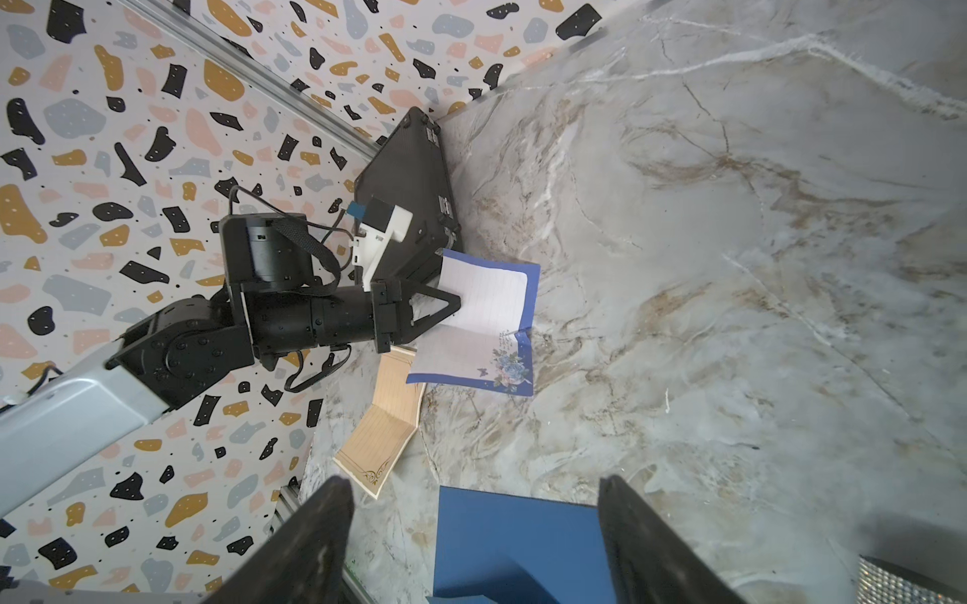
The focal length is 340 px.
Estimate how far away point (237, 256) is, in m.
0.274
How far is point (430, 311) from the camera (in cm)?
37.3
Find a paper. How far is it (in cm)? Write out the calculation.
Pixel: (475, 351)
Edges: (469, 386), (483, 260)
Span in the image = √((483 − 469)² + (386 − 260)²) = 127 px
Physical span ≈ 13.3 cm
Depth = focal length × physical span / span in the image = 340 × 13.3 / 127 = 35.6 cm
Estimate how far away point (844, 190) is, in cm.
23.1
